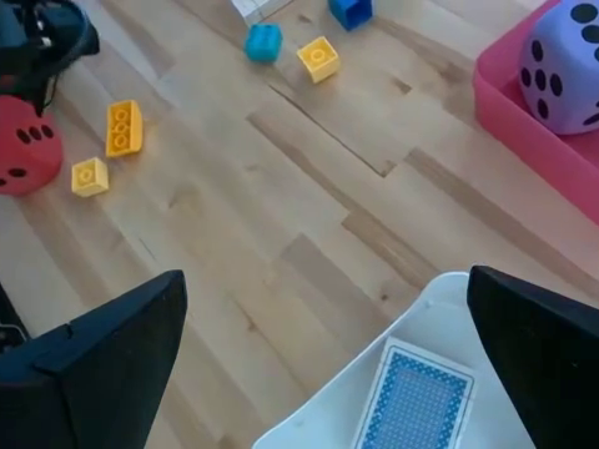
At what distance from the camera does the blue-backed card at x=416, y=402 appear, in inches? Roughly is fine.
11 in

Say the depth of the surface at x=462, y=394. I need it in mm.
272 mm

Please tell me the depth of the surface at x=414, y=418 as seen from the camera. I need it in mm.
275 mm

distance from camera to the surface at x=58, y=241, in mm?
444 mm

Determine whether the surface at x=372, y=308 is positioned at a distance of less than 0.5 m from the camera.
yes

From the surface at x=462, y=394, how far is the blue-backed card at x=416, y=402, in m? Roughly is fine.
0.03 m

